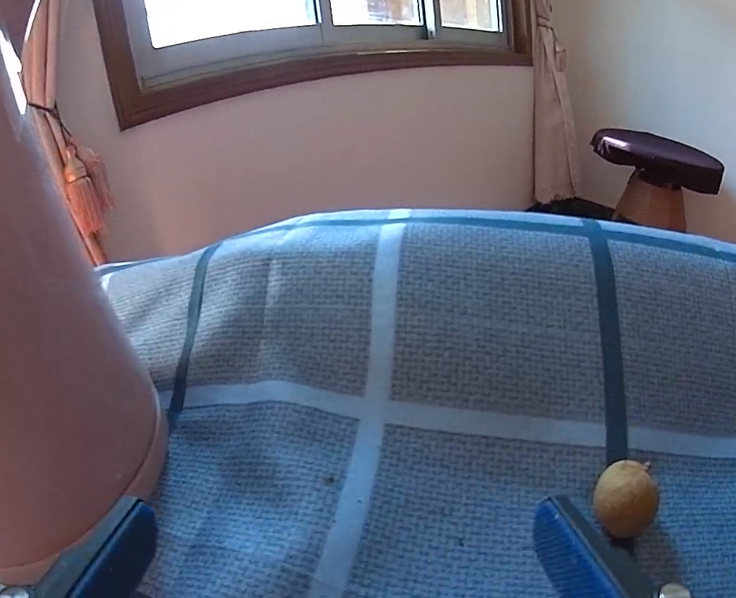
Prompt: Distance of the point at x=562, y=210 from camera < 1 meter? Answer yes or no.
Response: No

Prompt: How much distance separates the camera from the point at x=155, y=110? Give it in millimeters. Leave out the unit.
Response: 792

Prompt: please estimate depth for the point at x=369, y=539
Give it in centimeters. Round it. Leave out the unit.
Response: 14

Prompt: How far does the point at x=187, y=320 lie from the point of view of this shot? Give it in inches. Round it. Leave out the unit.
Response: 9

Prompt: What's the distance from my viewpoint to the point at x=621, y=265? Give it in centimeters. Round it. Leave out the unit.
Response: 20

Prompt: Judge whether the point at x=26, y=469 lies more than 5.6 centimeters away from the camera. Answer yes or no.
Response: Yes

